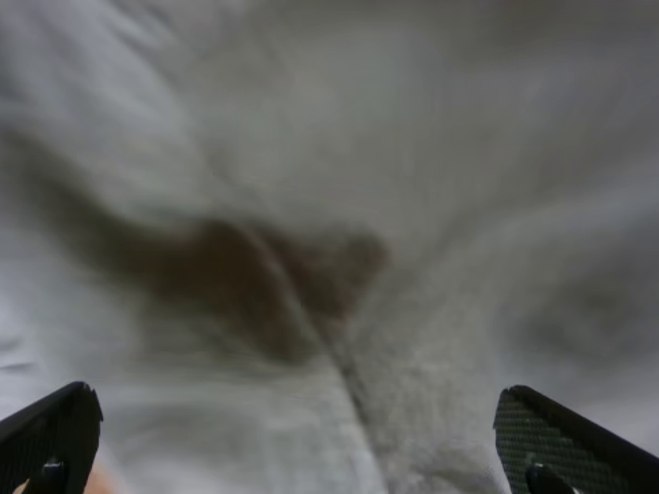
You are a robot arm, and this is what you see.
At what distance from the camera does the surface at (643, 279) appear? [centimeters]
about 13.7 cm

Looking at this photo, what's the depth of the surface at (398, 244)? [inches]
about 5.9 in

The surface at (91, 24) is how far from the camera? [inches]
about 5.3 in

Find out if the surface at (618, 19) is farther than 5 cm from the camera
yes

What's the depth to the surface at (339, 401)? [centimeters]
about 19.9 cm

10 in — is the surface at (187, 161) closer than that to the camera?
yes

